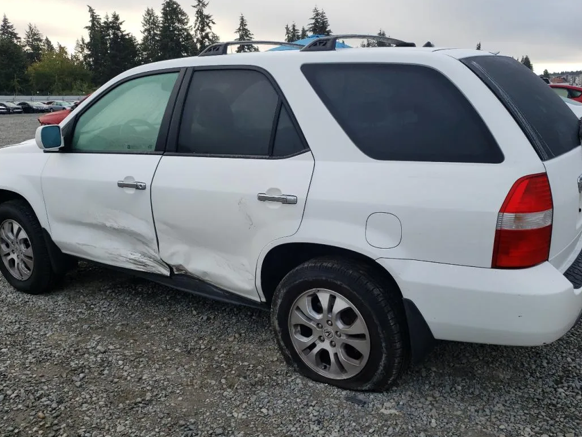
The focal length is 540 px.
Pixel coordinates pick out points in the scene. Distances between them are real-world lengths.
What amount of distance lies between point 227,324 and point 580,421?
2.24 meters

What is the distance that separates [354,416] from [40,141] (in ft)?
9.16

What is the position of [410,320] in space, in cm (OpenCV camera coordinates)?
(57, 49, 257)

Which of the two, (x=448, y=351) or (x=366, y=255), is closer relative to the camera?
(x=366, y=255)

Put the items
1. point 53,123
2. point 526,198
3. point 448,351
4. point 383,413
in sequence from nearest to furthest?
point 526,198 → point 383,413 → point 448,351 → point 53,123

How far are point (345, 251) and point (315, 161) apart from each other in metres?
0.49

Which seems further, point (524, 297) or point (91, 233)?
point (91, 233)

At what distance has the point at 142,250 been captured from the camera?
363cm

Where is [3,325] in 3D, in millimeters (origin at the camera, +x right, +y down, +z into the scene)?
(-2045, 761, 3877)

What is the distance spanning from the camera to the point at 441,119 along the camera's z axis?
2.51m

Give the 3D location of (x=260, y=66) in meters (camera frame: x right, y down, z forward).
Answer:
(-0.17, -0.87, 3.09)

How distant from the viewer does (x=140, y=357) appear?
3.39 m

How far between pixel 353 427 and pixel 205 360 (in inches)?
43.1

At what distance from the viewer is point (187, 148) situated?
3335 millimetres

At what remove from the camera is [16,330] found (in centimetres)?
380

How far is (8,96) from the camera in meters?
66.5

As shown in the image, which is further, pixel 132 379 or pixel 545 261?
pixel 132 379

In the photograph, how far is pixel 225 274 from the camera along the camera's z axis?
3.23 m

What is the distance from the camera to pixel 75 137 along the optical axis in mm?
3965

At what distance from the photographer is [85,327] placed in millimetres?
3830

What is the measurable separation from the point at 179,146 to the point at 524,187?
2033mm

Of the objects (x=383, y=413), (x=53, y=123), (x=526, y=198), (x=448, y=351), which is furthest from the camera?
(x=53, y=123)

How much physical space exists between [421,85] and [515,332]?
4.03 ft
